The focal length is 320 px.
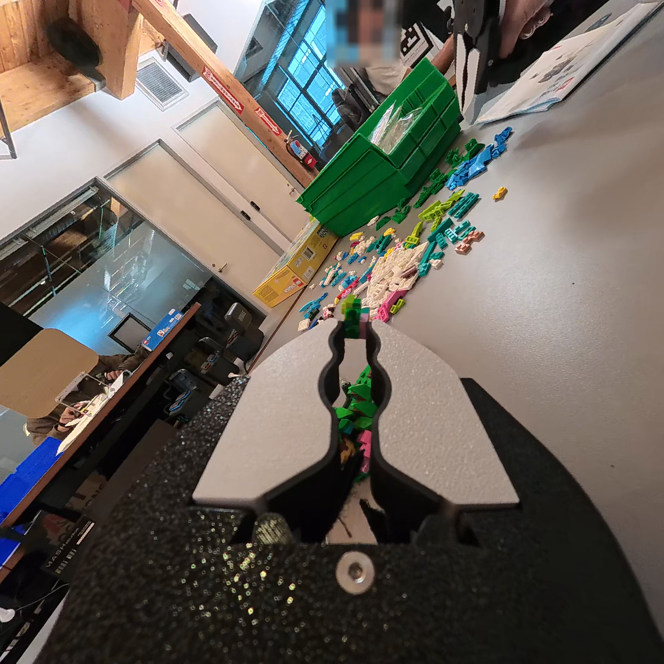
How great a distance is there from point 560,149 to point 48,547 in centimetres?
191.2

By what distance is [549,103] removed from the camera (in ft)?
1.195

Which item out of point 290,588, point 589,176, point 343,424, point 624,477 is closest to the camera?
point 290,588

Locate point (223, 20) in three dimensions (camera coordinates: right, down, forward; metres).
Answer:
(-1.292, -3.796, 4.268)

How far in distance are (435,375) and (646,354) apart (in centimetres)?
10.3

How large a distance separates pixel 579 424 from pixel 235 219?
497.6 centimetres

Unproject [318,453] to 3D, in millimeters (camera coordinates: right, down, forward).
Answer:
(-3, 27, 71)

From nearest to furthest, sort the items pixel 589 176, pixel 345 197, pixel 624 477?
pixel 624 477 → pixel 589 176 → pixel 345 197

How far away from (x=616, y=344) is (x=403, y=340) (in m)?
0.105

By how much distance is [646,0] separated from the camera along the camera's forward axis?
0.871ft

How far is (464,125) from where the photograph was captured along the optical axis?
60.6 cm

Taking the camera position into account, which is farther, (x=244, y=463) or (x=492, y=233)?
(x=492, y=233)

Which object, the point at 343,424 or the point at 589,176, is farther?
the point at 589,176

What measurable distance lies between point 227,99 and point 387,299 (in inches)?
158.21

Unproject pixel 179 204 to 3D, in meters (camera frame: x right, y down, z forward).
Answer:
(-1.858, -1.566, 4.251)

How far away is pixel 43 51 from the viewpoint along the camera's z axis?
361.1 cm

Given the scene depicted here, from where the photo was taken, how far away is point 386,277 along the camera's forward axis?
382 millimetres

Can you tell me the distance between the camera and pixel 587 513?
0.186 ft

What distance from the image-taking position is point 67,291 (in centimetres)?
346.7

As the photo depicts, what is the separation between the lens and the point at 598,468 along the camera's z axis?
112 millimetres

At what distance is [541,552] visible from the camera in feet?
0.169

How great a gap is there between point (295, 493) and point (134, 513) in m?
0.030

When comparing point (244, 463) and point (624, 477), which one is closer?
point (244, 463)
